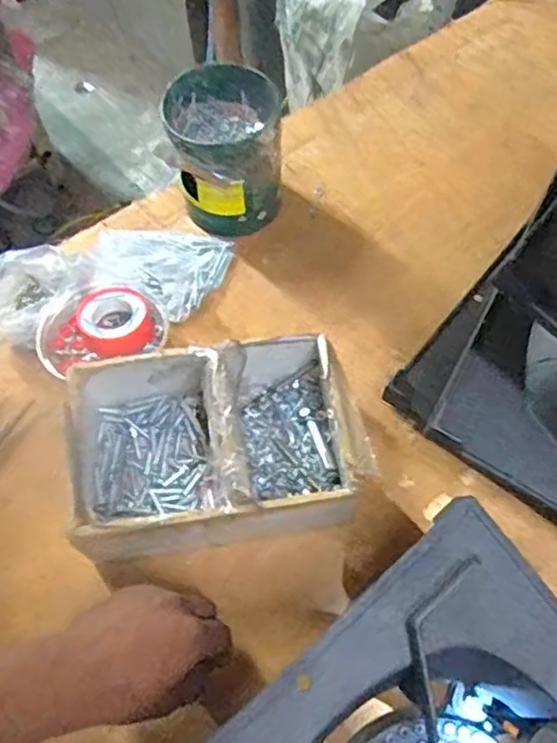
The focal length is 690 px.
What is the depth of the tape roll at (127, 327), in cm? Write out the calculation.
Edge pixels: (72, 322), (158, 322)
Real size: about 8.0 cm
Apparent size = 158 - 72 = 86 px
Depth = focal length * real size / apparent size = 690 * 8.0 / 86 = 64.2 cm
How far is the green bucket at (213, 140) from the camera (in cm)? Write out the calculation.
Edge pixels: (221, 62), (221, 238)
Real size: about 17.9 cm
Apparent size = 238 - 62 = 176 px
Depth = focal length * real size / apparent size = 690 * 17.9 / 176 = 70.2 cm
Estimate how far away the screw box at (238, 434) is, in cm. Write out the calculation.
Edge pixels: (70, 469), (362, 424)
Real size: about 24.2 cm
Apparent size = sqrt((362 - 70)^2 + (469 - 424)^2) = 295 px
Depth = focal length * real size / apparent size = 690 * 24.2 / 295 = 56.6 cm
